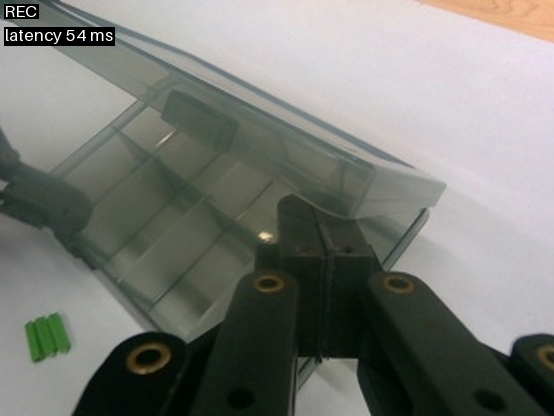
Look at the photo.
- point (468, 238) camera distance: 8.5 inches
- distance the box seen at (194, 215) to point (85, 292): 3.7 inches
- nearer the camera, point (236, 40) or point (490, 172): Point (490, 172)
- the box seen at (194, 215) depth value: 8.1 inches
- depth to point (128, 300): 8.9 inches
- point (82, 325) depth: 8.8 inches
